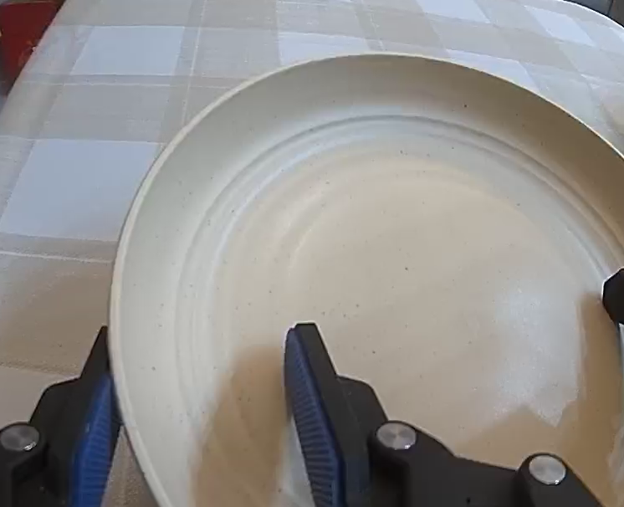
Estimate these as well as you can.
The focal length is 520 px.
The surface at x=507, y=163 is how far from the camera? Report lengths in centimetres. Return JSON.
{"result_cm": 19.3}
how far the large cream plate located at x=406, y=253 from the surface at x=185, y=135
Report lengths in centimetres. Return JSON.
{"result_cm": 7.8}
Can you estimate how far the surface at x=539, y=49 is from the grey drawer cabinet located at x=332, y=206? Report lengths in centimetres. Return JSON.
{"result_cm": null}
